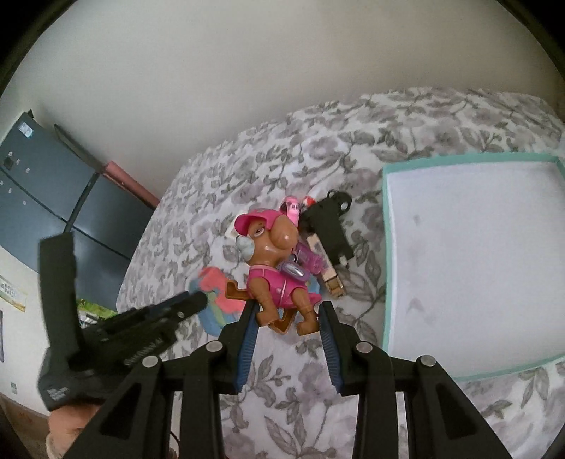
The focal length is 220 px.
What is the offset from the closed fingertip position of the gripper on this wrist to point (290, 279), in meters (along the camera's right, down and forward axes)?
(0.001, -0.020, -0.009)

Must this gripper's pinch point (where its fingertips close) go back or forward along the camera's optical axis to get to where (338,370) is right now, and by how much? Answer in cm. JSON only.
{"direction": "back", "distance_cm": 6.0}

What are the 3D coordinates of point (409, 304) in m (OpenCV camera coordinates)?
(0.119, 0.053, 0.181)

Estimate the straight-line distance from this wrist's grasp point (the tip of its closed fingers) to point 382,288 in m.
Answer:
0.12

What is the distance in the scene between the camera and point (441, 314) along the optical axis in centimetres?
15.8

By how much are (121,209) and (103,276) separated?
49.0 cm

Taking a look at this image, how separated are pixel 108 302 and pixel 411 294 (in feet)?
5.70

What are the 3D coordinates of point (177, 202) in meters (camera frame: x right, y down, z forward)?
(-0.361, -0.153, 0.644)

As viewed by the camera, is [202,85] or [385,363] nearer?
[385,363]

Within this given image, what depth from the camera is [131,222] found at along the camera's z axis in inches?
51.28

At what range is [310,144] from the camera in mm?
379

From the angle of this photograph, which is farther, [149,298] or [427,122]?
[149,298]

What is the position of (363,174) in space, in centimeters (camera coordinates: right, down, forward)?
(11.0, -10.7, 28.5)

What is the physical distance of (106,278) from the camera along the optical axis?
44.19 inches

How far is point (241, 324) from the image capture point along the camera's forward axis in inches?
3.64

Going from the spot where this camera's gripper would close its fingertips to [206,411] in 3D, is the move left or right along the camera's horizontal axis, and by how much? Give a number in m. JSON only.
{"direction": "left", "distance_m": 0.024}

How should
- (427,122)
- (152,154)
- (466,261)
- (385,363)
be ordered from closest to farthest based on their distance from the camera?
(385,363)
(466,261)
(427,122)
(152,154)

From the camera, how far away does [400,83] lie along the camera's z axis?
1.105ft

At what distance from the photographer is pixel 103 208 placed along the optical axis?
107.4 cm

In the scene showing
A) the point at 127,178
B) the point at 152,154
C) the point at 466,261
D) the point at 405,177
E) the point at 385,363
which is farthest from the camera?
the point at 127,178

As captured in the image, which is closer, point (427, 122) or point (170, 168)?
point (427, 122)

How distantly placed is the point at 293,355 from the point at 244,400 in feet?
0.31

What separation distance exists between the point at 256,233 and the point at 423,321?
6.69 inches

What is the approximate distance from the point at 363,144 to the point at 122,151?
142.3 centimetres

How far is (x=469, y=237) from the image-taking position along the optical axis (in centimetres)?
16.7

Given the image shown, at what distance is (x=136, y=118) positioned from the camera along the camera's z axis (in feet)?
2.28

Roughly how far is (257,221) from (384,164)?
0.772 feet
